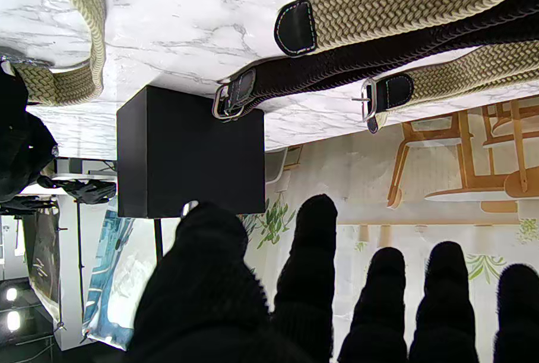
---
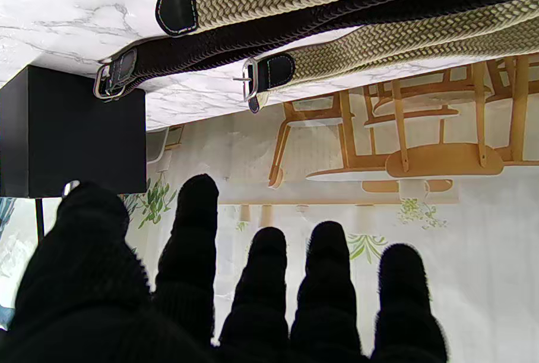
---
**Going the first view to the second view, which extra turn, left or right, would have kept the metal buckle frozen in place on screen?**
left

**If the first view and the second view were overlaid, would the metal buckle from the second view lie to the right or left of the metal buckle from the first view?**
left

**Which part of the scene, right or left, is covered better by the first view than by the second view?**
left

